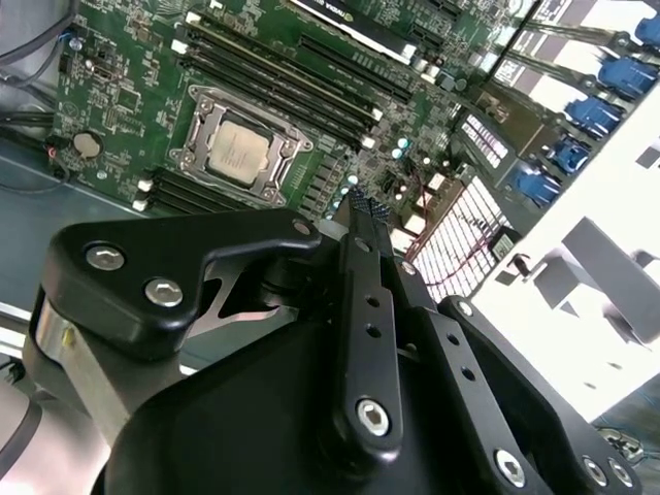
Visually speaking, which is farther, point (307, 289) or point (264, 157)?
point (264, 157)

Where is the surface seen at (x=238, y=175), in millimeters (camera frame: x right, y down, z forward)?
(-73, -57, 333)

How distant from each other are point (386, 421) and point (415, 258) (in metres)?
0.279

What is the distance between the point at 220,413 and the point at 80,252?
38 millimetres

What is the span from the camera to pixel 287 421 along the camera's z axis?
6.4 centimetres

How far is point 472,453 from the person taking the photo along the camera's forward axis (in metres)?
0.065

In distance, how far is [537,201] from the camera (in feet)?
0.701

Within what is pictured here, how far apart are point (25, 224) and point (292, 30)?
23.4 cm

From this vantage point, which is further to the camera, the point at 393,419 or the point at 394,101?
the point at 394,101

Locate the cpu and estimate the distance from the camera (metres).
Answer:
(238, 153), 0.323 metres

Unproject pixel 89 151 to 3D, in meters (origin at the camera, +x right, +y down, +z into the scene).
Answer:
(-0.194, -0.076, 0.328)

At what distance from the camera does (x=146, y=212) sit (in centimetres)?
36.2

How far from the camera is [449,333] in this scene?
0.094m

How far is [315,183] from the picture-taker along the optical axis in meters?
0.337

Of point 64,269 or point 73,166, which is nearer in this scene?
point 64,269

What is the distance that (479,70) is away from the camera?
29.2 cm

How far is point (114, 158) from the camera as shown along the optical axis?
337mm

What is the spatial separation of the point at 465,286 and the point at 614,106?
114 mm
